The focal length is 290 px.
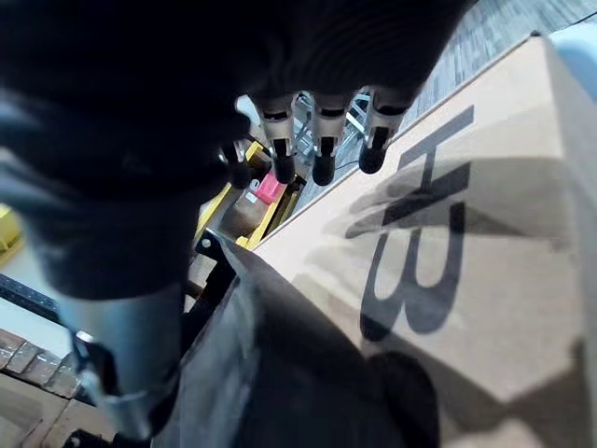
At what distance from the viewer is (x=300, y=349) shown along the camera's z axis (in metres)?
0.09

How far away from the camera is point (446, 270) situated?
0.331 feet

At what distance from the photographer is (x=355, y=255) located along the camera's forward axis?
0.15 metres

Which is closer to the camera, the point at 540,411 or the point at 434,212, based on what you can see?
the point at 540,411

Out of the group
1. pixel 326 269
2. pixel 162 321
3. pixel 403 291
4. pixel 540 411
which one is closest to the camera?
pixel 540 411

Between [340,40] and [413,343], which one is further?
[413,343]

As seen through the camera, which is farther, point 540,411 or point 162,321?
point 162,321

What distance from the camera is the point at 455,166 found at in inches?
4.93

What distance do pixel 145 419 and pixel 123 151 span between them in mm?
87

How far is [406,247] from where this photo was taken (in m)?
0.12

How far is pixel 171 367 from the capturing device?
0.312 ft

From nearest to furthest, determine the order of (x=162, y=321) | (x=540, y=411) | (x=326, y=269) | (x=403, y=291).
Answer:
(x=540, y=411) < (x=162, y=321) < (x=403, y=291) < (x=326, y=269)

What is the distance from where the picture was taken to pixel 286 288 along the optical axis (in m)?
0.12

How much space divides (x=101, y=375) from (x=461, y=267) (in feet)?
0.38

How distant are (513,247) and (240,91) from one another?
8.6cm

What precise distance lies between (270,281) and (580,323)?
91 mm

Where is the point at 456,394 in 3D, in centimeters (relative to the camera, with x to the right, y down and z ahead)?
(4.5, 4.1, 7.8)

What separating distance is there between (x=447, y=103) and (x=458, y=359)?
139 millimetres

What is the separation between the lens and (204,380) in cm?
11.6

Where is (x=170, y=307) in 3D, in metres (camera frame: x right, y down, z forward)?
(-0.032, 0.020, 0.084)

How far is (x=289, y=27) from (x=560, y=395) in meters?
0.10

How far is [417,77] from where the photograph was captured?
0.08 meters

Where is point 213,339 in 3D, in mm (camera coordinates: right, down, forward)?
(-30, 43, 125)
